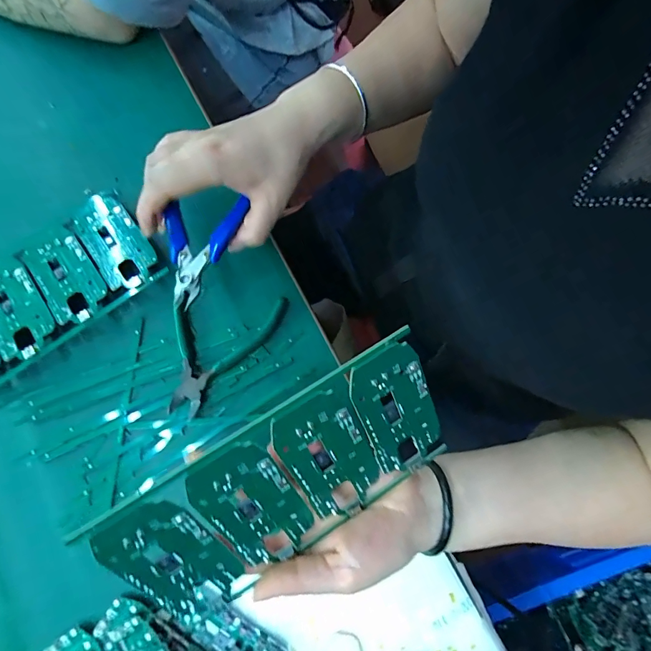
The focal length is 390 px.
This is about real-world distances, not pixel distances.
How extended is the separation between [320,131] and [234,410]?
228mm

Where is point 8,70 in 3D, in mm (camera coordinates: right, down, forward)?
(-319, -257, 389)

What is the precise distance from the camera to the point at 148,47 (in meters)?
0.40

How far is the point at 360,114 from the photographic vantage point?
0.31 m

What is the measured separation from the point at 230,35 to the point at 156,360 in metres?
0.47

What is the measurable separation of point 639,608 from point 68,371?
694mm

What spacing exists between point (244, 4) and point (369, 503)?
589 mm

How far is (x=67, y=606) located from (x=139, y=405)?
14.9 cm

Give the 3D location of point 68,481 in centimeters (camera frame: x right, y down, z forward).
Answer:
(-20.0, 12.1, 30.0)

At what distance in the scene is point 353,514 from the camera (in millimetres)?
245

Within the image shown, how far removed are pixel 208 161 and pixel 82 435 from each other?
23.3cm

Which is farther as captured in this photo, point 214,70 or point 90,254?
point 214,70

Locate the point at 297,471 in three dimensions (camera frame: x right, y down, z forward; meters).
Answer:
(-0.015, 0.080, 0.213)

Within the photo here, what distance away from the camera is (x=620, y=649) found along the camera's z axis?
463 millimetres

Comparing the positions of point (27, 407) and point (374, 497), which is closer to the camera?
point (374, 497)

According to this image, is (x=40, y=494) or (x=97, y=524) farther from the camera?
(x=40, y=494)

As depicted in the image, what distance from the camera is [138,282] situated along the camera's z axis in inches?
12.54

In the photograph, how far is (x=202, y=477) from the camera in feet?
0.62

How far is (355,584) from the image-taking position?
0.22 meters

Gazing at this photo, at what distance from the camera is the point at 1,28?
396 millimetres

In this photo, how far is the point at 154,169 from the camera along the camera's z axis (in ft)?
0.90

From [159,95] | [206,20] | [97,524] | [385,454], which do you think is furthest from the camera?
[206,20]

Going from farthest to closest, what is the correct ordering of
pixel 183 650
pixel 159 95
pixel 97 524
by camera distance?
1. pixel 159 95
2. pixel 183 650
3. pixel 97 524
